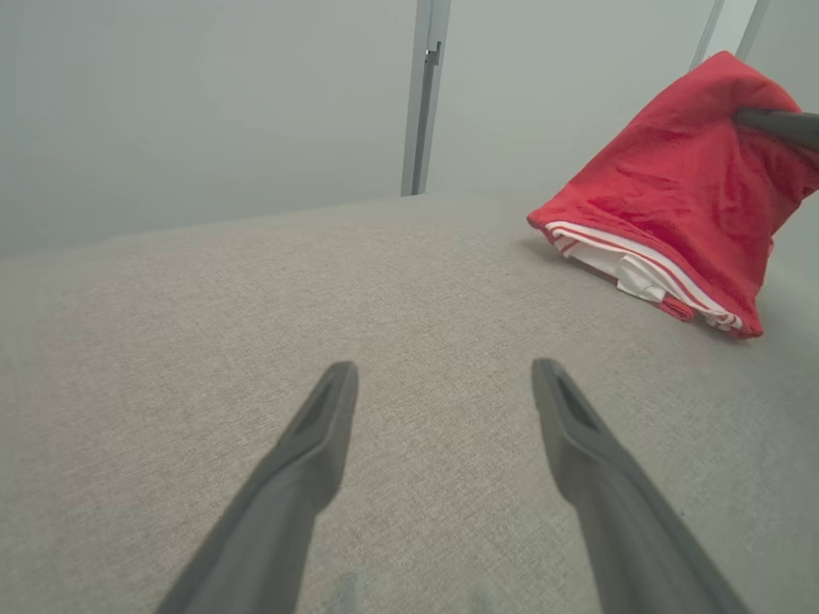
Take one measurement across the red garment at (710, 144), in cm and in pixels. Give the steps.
Real size: about 15.7 cm
Edge pixels: (656, 251), (750, 67)
Apparent size = sqrt((750 - 656)^2 + (251 - 67)^2) = 207 px
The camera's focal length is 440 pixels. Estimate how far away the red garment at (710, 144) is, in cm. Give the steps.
Distance from the camera = focal length * real size / apparent size = 440 * 15.7 / 207 = 33.4 cm
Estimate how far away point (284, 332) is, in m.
0.245
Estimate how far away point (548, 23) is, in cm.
84.6
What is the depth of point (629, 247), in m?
0.353
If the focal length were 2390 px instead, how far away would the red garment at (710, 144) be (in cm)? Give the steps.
Distance from the camera = focal length * real size / apparent size = 2390 * 15.7 / 207 = 181.3 cm
